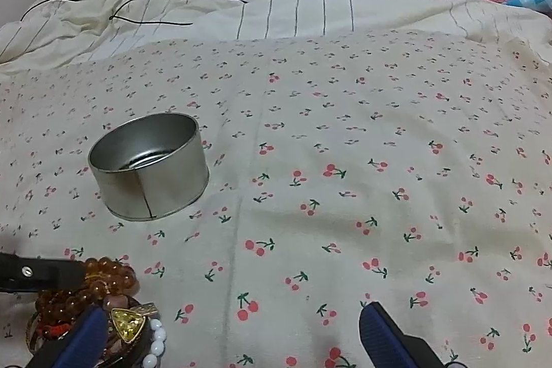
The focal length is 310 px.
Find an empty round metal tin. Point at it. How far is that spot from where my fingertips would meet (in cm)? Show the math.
Where the fingertips would meet: at (236, 307), depth ≈ 12.9 cm
Empty round metal tin: at (151, 177), depth ≈ 22.1 cm
Ahead = object depth - fingertip depth = 22.1 - 12.9 = 9.2 cm
Right of the fingertips ≈ -6.1 cm
Down from the fingertips ≈ -7.0 cm
Distance = sqrt(ahead^2 + right^2 + down^2) = sqrt(9.2^2 + (-6.1)^2 + (-7.0)^2) = 13.1 cm
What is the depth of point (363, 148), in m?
0.24
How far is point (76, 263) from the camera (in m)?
0.17
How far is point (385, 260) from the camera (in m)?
0.18
